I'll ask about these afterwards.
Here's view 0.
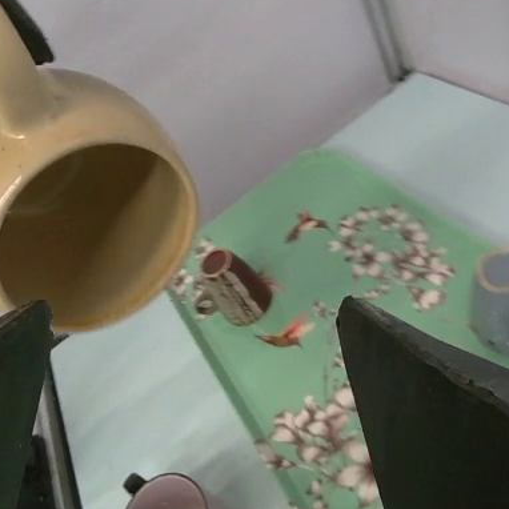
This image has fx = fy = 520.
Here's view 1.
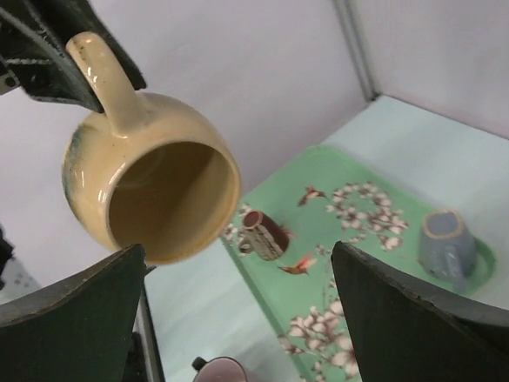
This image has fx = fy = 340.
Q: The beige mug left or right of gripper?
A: left
